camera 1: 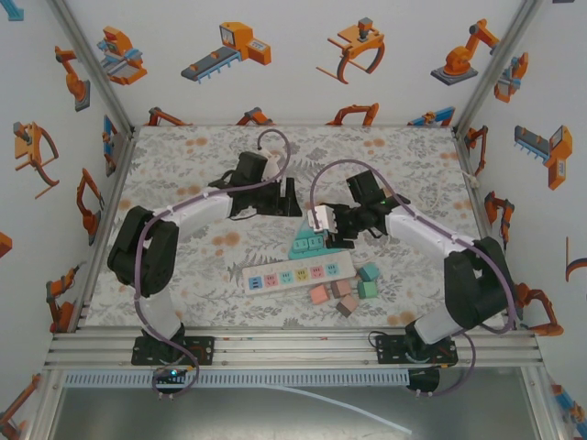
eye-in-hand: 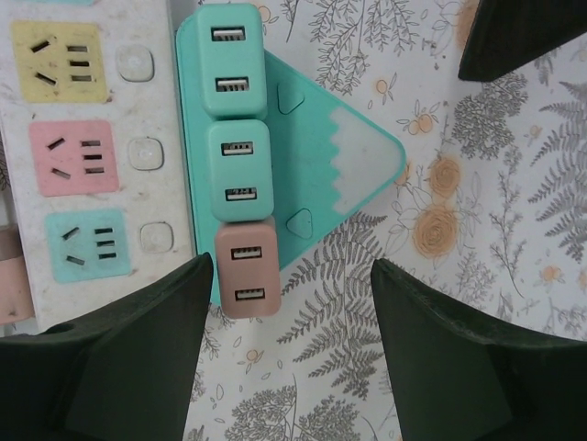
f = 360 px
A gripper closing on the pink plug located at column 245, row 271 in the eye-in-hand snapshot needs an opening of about 2.5cm.
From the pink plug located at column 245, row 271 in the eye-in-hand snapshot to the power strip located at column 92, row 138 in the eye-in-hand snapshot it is 9.7cm.
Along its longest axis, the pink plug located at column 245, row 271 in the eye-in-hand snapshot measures 4.0cm.
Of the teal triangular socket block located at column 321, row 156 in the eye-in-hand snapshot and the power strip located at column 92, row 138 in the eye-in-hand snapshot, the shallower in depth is the power strip.
